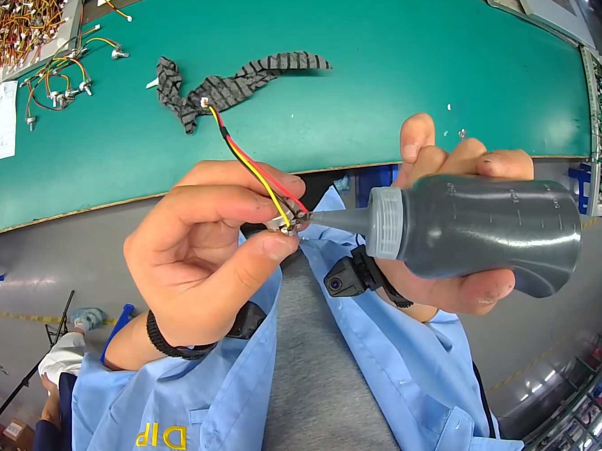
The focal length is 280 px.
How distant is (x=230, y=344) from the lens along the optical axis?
23.4 cm

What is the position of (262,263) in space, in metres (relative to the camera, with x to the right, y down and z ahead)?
(-0.017, 0.017, 0.123)

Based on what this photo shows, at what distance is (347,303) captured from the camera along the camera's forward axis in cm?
27.0

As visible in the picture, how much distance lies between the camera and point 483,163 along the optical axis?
0.322 ft

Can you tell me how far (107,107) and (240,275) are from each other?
0.34 meters

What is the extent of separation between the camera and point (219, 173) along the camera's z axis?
12.4cm

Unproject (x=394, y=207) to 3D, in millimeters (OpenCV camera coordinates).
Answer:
(35, -7, 100)

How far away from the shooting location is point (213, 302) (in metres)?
0.12

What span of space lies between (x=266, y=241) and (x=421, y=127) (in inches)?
4.07

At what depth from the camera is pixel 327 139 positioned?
33.6 cm

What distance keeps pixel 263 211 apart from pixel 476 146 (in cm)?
10.8

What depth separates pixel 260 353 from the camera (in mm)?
202

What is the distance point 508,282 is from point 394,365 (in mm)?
174

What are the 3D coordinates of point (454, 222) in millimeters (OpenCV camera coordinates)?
(54, -1, 86)

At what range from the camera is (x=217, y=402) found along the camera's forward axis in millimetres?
163

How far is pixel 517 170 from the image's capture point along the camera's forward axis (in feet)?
0.32
